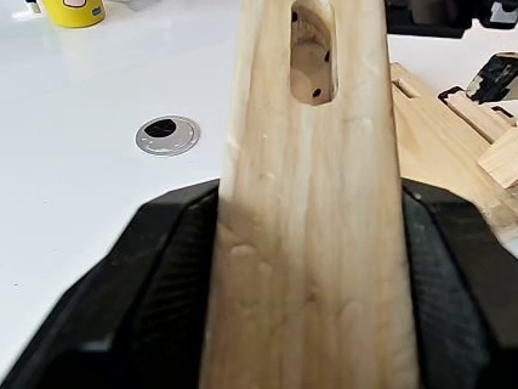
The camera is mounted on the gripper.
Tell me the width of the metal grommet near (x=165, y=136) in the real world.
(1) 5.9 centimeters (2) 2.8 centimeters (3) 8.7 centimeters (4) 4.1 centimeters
1
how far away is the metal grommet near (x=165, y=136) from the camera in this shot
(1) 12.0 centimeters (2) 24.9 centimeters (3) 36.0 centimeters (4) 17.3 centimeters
3
